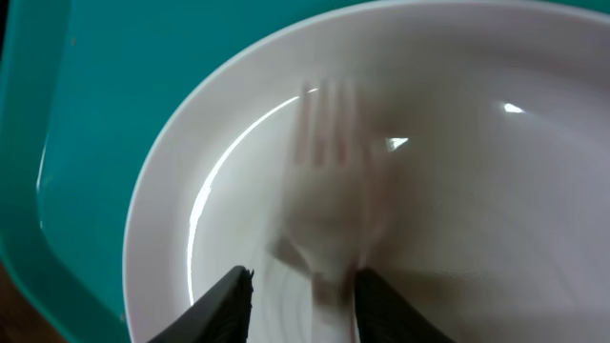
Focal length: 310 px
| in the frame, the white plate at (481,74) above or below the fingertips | above |
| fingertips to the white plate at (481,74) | 7.4 centimeters |
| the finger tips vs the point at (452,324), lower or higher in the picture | higher |
